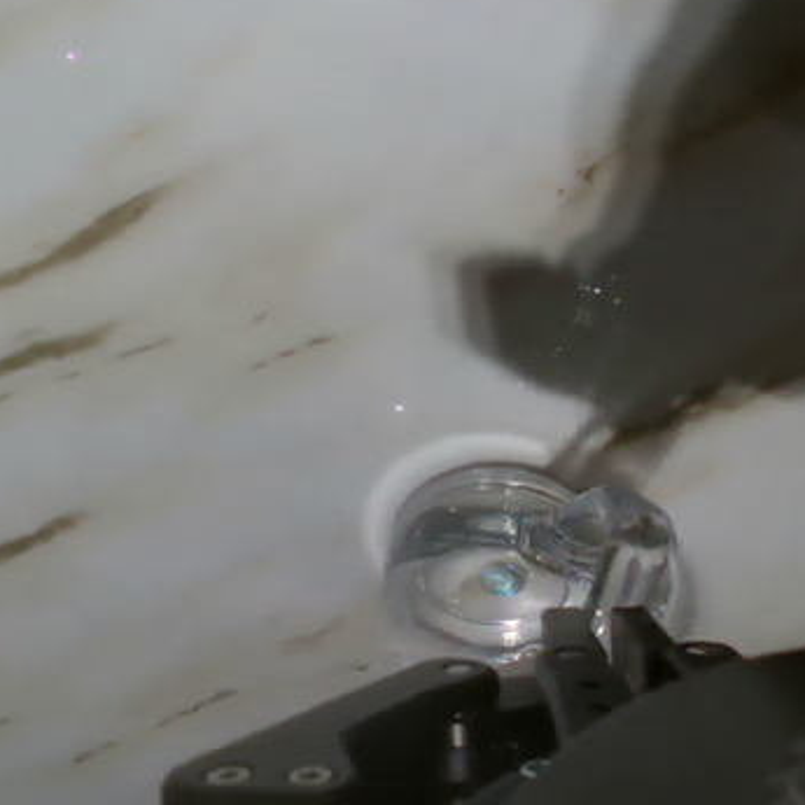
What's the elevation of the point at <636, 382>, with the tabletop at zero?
Its height is 0.0 centimeters.
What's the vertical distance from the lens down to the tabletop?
The camera is at 26.6 centimeters.
